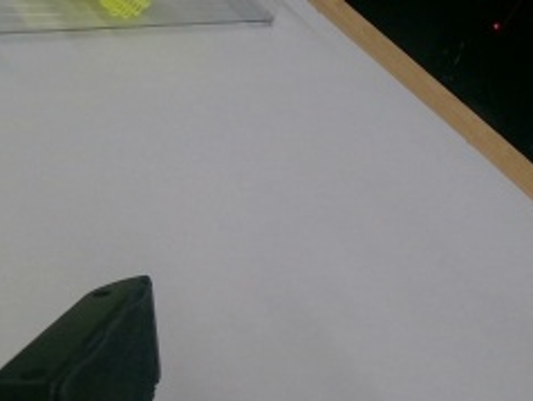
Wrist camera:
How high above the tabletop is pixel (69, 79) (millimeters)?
0 mm
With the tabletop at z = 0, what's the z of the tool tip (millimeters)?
110 mm
